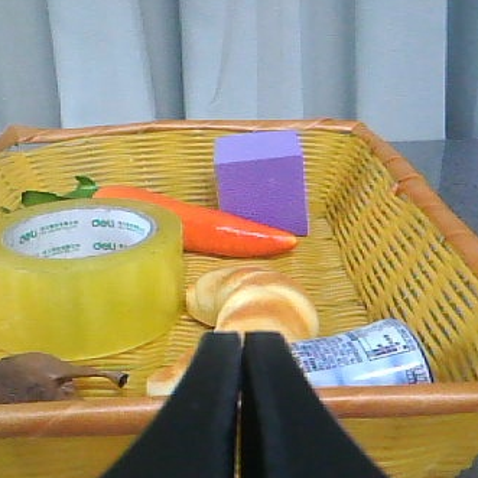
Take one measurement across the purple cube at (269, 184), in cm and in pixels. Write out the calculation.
True size ≈ 5.8 cm
Opposite edges: (217, 188), (305, 182)
Apparent size = √((305 − 217)² + (188 − 182)²) = 88 px
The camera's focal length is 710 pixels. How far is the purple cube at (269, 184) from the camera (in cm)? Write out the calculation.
Depth = focal length × true size / apparent size = 710 × 5.8 / 88 = 46.8 cm
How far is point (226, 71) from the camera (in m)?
0.719
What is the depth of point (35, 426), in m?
0.196
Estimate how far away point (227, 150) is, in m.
0.485
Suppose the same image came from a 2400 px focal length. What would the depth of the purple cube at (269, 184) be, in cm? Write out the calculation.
Depth = focal length × true size / apparent size = 2400 × 5.8 / 88 = 158.2 cm
